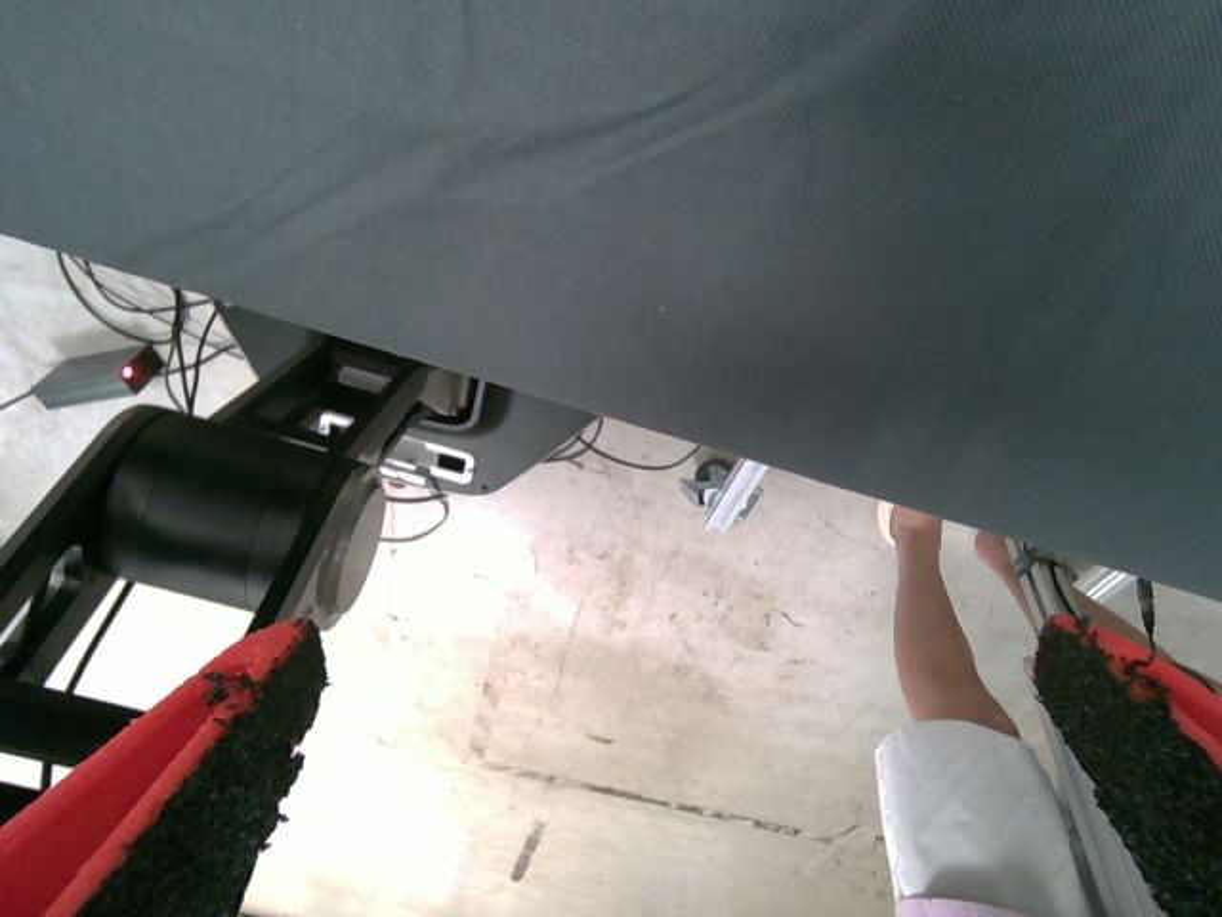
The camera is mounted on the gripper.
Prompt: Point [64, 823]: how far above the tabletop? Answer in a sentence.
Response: It's 15.1 cm up.

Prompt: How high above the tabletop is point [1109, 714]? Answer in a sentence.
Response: Its height is 12.2 cm.

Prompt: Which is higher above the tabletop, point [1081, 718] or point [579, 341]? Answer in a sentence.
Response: It's point [1081, 718].

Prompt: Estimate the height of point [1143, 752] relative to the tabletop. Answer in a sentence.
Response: It's 12.8 cm up.

